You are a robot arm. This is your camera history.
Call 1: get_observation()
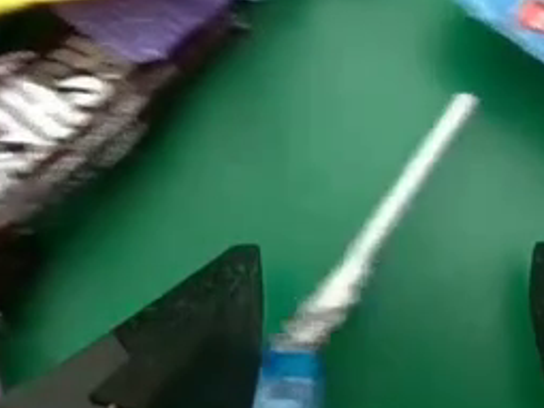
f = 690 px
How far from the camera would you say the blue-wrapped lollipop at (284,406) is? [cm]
11.2

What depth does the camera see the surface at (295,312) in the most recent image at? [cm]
12.1

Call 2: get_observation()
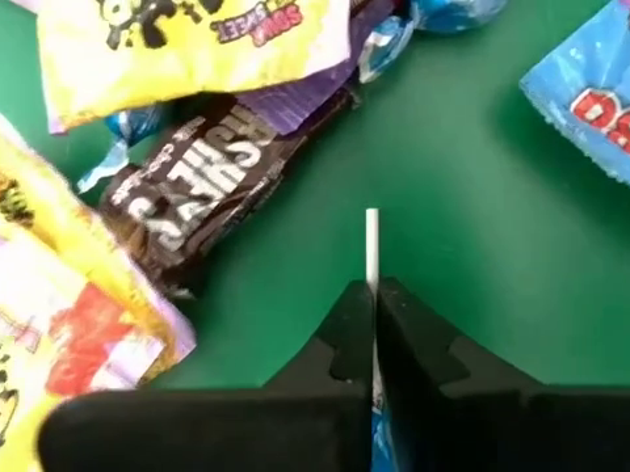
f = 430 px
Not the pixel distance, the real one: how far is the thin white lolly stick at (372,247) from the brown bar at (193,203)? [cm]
4.5

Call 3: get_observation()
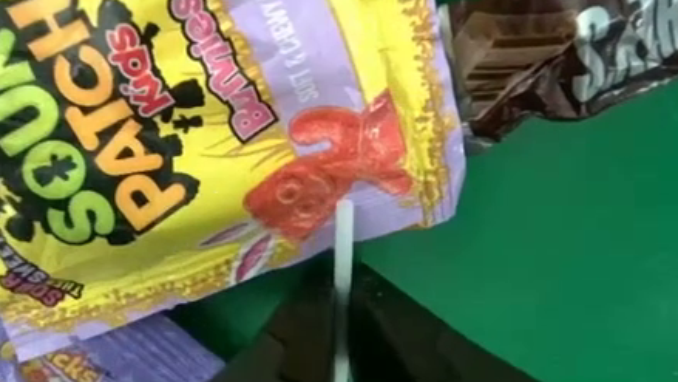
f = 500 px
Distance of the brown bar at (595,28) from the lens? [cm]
8.1

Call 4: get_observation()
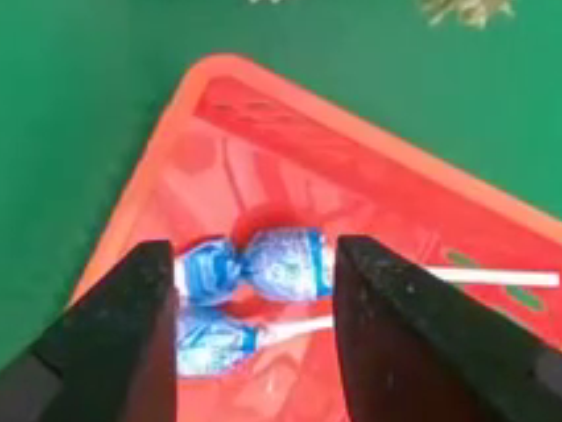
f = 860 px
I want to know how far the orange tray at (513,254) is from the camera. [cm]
22.1

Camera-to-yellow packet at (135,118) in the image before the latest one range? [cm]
7.4

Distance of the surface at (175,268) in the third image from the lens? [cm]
8.5

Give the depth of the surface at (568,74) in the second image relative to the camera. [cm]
9.2

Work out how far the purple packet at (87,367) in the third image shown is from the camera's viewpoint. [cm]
9.0

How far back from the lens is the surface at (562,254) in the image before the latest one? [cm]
12.0

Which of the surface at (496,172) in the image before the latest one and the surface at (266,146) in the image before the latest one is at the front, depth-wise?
surface at (266,146) in the image before the latest one

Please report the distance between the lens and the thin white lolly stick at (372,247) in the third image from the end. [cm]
11.0

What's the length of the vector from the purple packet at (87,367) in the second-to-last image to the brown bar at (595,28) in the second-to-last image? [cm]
10.4

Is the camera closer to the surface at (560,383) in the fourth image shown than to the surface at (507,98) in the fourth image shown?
yes

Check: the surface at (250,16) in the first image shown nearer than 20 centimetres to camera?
yes

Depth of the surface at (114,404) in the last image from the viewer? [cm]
6.5

